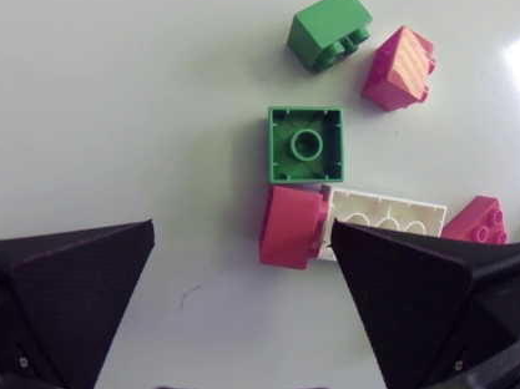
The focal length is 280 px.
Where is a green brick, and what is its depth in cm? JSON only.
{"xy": [304, 126], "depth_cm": 11.9}
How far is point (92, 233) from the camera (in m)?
0.072
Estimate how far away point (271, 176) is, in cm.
11.3
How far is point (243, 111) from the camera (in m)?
0.136
